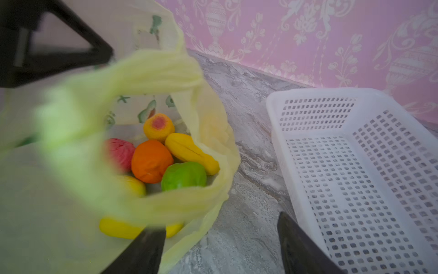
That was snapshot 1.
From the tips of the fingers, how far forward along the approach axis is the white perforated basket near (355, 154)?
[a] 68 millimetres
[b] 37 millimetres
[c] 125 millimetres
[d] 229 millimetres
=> d
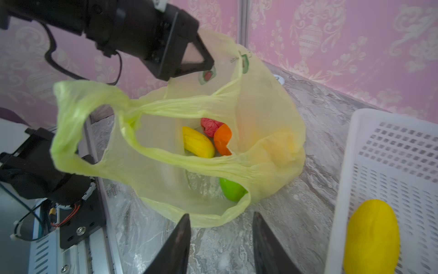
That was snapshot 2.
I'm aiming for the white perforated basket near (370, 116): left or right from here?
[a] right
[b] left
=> a
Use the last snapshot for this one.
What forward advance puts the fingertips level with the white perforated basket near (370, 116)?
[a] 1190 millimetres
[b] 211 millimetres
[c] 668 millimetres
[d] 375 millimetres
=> b
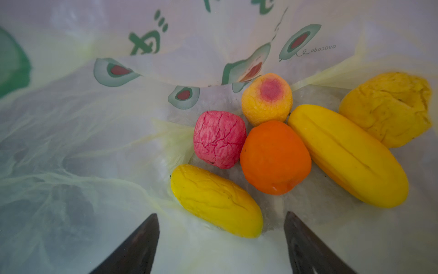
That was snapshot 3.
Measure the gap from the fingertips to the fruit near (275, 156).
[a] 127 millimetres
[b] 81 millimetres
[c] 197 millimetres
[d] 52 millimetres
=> b
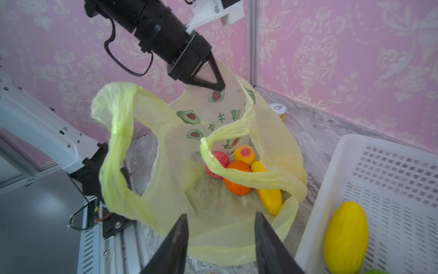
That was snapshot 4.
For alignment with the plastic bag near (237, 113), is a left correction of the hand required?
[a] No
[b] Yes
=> a
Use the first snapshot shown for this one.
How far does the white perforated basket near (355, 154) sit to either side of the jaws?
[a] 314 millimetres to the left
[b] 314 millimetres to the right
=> b
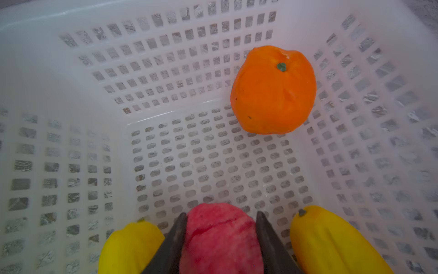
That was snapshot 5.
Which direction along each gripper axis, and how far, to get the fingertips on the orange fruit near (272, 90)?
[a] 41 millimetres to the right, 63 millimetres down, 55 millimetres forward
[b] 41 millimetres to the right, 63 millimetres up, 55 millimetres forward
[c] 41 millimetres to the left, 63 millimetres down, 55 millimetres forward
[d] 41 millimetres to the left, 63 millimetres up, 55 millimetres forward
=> b
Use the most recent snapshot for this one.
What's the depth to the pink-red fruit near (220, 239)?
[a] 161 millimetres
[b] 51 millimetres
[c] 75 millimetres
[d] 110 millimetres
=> c
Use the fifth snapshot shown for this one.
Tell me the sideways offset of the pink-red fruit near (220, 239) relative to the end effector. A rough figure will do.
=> 1 millimetre to the right
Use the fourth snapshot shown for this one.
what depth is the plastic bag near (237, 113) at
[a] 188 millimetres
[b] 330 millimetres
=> b
